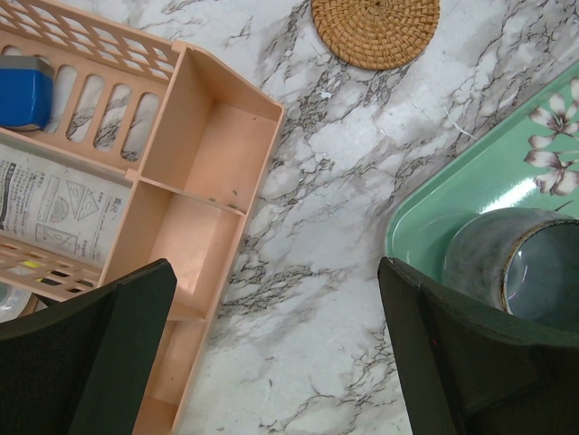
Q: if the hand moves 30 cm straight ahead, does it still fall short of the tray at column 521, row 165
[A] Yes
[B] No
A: B
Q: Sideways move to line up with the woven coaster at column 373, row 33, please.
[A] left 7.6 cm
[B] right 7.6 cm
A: B
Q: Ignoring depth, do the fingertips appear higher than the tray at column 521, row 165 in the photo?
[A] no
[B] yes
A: A
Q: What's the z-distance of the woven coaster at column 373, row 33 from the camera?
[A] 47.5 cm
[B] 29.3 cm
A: B
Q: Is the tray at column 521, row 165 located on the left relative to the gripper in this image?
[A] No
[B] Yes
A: A
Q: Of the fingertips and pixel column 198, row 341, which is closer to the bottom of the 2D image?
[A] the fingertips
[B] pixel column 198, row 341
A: B
